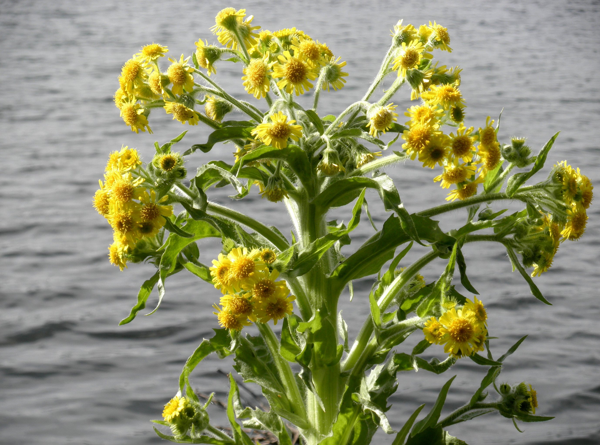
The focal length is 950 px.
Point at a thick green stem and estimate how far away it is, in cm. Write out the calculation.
Location: (383, 306)
Opposite edges: (341, 369), (432, 250)
Size in the image = √((432 - 341)² + (369 - 250)²) = 150 px
Actual size ≈ 8.4 cm
Depth = focal length · actual size / size in the image = 950 · 8.4 / 150 = 53.2 cm
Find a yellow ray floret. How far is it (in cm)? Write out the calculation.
Location: (278, 131)
Opposite edges: (252, 133), (301, 129)
Size in the image = √((301 - 252)² + (133 - 129)²) = 49 px
Actual size ≈ 2.4 cm
Depth = focal length · actual size / size in the image = 950 · 2.4 / 49 = 46.5 cm
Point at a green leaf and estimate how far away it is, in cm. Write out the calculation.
Location: (177, 247)
Opposite edges: (147, 315), (201, 221)
Size in the image = √((201 - 147)² + (315 - 221)²) = 108 px
Actual size ≈ 5.6 cm
Depth = focal length · actual size / size in the image = 950 · 5.6 / 108 = 49.3 cm
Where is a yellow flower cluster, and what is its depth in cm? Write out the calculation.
Location: (128, 205)
Opposite edges: (122, 148), (126, 266)
Size in the image = √((126 - 122)² + (266 - 148)²) = 118 px
Actual size ≈ 5.8 cm
Depth = focal length · actual size / size in the image = 950 · 5.8 / 118 = 46.7 cm
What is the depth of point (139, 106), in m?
0.49
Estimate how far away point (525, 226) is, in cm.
49.2
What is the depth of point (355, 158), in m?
0.49
